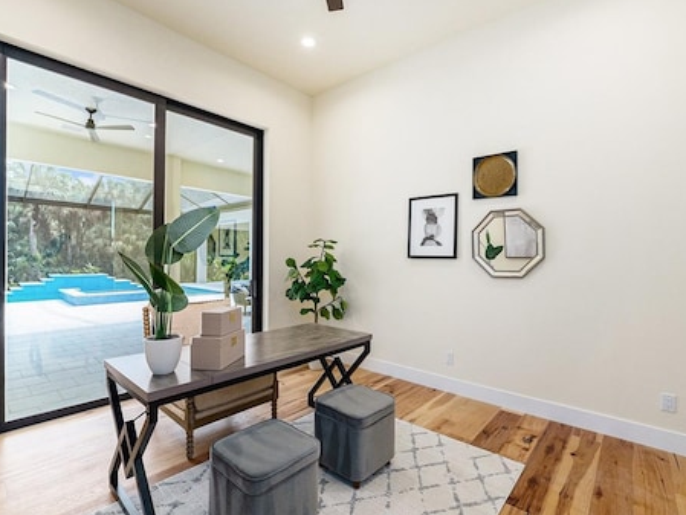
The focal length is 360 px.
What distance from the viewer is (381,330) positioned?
3819 mm

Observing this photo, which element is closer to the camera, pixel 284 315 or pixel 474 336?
pixel 474 336

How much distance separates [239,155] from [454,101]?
2356 mm

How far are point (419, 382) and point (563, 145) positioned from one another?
2.42 m

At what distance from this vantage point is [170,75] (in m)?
3.24

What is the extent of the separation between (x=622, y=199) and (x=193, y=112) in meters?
3.73

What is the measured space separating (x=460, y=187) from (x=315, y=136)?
6.86ft

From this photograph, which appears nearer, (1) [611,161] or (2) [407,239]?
(1) [611,161]

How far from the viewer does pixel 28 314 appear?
273 cm

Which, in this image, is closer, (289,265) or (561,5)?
(561,5)

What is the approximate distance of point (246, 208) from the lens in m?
4.09

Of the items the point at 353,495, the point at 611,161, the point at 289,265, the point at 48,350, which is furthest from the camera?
the point at 289,265

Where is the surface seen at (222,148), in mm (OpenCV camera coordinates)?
(-1313, -1186, 3928)

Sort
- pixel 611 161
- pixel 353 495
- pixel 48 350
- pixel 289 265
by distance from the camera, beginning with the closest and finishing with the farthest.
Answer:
pixel 353 495 < pixel 611 161 < pixel 48 350 < pixel 289 265

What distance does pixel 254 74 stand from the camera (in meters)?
3.91

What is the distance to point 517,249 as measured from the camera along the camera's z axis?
2879mm

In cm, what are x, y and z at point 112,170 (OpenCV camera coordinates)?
(-200, -76, 314)

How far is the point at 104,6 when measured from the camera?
2.87m

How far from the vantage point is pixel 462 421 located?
273 centimetres

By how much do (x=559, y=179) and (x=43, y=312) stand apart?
13.6ft

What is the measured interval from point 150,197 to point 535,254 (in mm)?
3323

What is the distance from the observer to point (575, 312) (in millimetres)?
2636

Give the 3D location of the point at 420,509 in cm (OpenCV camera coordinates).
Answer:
(39, 125, 175)
